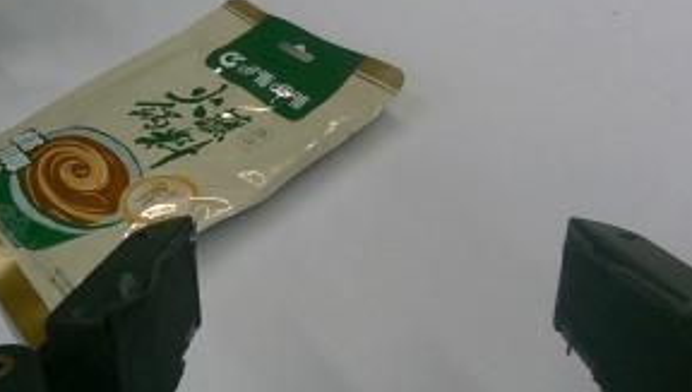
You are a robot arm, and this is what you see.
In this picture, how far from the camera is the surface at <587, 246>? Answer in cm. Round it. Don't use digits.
Nine centimetres
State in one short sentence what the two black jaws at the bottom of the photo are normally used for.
They are used for gripping and holding objects.
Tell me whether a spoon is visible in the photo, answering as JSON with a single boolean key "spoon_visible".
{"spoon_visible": false}
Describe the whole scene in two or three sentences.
A beige packet with green and gold areas lies at an angle on a plain, pale surface, showing a picture of a swirled brown drink or sauce in a round bowl or cup. Two dark gripper jaws reach in from the lower left and lower right. The surface between and beyond the jaws is mostly empty.
